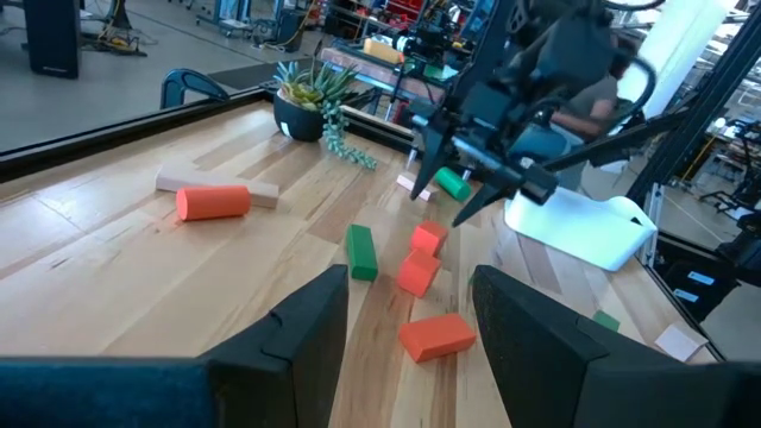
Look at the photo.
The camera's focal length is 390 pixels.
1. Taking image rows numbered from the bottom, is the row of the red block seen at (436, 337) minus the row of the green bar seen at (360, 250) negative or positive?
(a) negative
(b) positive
a
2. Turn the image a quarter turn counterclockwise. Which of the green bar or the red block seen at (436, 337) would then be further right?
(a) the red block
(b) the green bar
a
